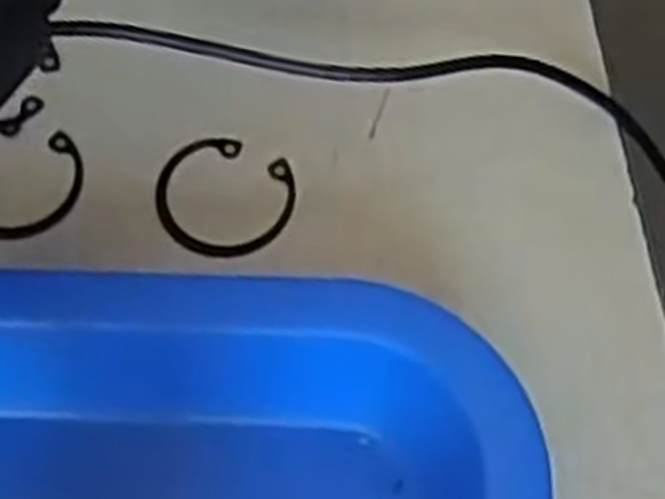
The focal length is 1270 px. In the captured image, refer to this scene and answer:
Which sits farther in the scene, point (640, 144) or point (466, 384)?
point (640, 144)

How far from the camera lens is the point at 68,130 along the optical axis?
1.117 ft

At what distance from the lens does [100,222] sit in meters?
0.329

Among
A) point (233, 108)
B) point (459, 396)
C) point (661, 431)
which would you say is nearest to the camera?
point (459, 396)

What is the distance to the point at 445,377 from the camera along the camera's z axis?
0.908 feet

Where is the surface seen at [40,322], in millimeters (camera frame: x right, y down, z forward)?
(-66, 16, 282)

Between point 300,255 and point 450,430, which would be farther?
point 300,255

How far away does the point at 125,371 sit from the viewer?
28.6 centimetres

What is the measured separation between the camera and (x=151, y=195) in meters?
0.335

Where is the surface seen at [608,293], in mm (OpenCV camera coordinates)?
(70, 11, 325)

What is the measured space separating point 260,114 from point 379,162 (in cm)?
3.5

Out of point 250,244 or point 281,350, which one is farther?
point 250,244

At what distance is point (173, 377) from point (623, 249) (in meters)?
0.123

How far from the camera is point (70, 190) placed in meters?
0.333

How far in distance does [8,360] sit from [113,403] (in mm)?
26

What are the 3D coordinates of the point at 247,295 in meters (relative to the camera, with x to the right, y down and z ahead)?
(-0.019, 0.011, 0.286)

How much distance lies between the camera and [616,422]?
30.7 centimetres

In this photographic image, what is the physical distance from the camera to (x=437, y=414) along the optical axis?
0.277 m

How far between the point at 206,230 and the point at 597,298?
0.102 metres

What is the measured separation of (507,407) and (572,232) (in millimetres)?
74

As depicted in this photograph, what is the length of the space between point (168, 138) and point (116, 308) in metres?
0.072

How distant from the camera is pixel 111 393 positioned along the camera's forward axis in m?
0.289

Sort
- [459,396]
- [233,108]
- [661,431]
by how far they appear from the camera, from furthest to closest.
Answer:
[233,108]
[661,431]
[459,396]
